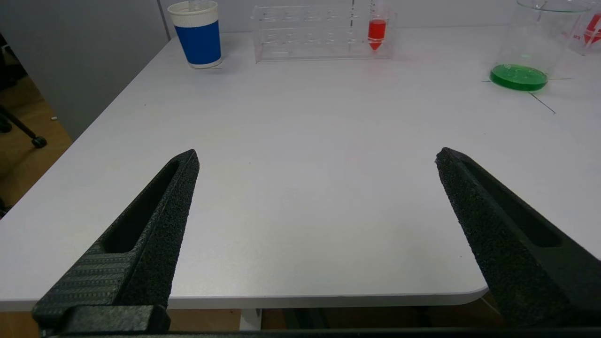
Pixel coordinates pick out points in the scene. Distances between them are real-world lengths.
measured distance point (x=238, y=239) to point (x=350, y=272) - 0.10 m.
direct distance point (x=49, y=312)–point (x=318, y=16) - 0.67 m.
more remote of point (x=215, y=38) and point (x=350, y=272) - Point (x=215, y=38).
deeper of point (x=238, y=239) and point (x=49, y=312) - Point (x=238, y=239).
